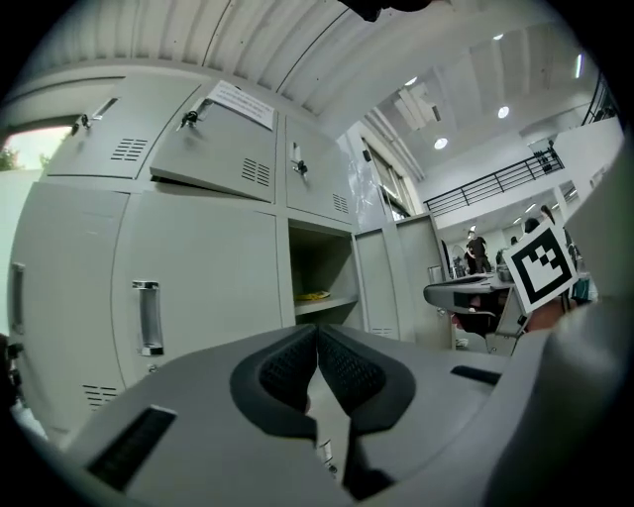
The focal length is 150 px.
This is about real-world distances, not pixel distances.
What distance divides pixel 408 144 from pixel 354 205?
5987mm

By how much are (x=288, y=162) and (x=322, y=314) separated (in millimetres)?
598

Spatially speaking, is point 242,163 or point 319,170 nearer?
point 242,163

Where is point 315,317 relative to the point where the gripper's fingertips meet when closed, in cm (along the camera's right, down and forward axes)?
(-1.2, 25.8, 55.4)

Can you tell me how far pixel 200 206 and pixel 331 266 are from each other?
51.1cm

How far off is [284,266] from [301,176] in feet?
0.90

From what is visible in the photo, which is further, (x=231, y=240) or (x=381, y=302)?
(x=381, y=302)

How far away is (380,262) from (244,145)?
498 millimetres

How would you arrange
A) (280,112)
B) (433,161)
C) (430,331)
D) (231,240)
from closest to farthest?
(231,240) < (430,331) < (280,112) < (433,161)

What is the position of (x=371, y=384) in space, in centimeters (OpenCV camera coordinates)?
(2.6, 6.3, 5.4)

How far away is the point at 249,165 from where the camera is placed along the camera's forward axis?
0.993 feet

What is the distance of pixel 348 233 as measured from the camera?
1.626ft

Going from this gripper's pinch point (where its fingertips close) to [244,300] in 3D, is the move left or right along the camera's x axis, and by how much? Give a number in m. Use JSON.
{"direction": "left", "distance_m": 0.134}

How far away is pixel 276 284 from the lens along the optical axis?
0.948ft

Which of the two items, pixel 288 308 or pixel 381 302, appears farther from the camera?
pixel 381 302

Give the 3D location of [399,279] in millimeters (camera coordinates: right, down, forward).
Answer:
(241, 84, 397)

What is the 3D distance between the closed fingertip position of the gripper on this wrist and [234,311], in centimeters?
19.2

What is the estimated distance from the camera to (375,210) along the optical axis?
33.22 inches

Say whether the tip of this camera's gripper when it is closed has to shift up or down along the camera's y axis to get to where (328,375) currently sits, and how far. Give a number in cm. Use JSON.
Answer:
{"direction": "down", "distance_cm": 3.5}

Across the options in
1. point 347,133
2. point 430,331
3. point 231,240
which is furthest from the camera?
point 347,133

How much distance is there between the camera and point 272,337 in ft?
0.27

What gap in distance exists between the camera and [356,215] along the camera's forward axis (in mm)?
547

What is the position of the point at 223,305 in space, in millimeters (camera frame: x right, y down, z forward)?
(-153, 90, 216)

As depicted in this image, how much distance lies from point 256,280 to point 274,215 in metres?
0.15

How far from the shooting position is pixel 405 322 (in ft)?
1.22

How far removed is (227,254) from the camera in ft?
0.79

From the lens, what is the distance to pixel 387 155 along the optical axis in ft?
14.08
